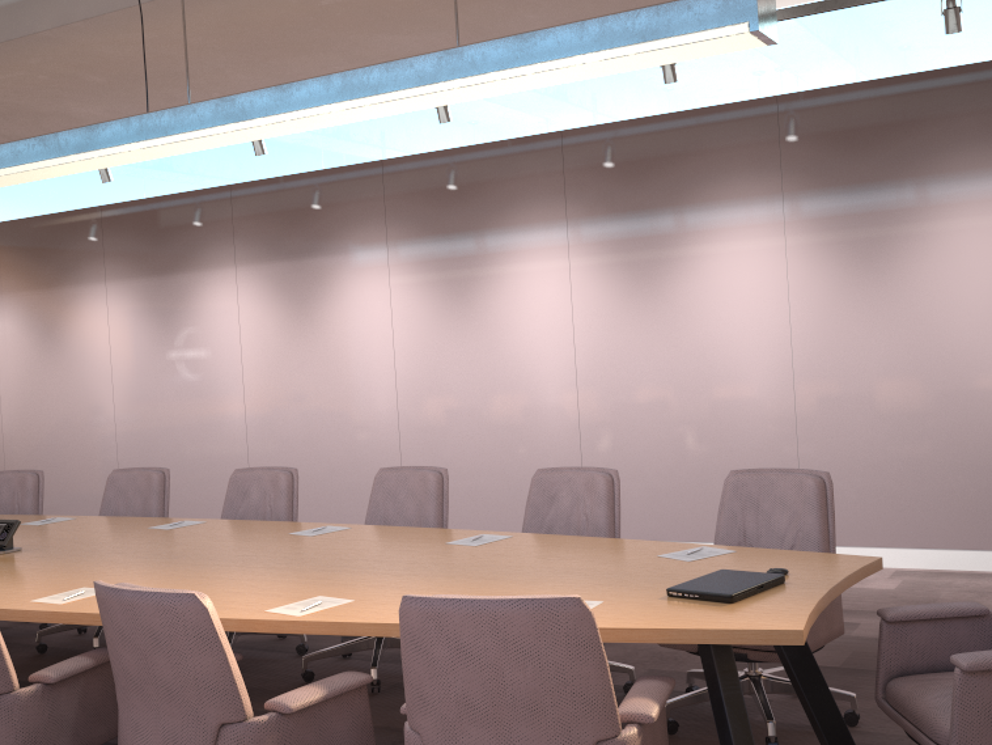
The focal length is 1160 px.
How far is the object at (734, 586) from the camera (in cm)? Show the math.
Edges: (671, 586), (777, 586)
True span ≈ 32.1 cm
Span in pixels = 777 − 671 = 106 px
Depth = focal length × true span / span in pixels = 1160 × 32.1 / 106 = 351.3 cm
